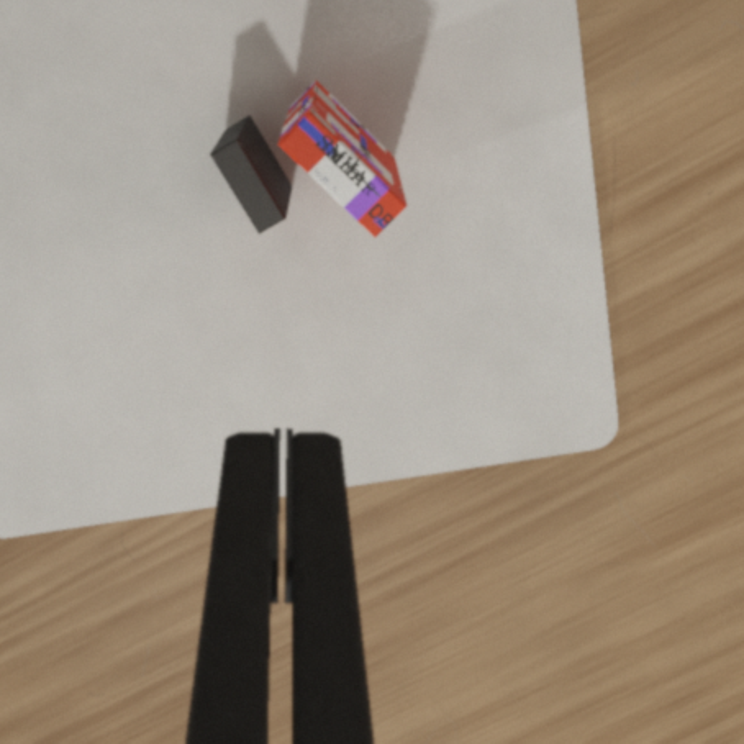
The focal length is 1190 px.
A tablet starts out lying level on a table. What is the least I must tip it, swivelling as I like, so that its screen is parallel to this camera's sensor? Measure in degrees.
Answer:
20
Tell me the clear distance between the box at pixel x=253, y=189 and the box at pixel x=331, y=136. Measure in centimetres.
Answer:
1.6
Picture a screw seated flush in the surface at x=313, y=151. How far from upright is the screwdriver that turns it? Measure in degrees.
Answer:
0
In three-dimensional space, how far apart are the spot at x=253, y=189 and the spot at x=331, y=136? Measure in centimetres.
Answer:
5.4
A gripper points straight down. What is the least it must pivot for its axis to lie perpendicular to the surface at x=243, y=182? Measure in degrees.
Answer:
0
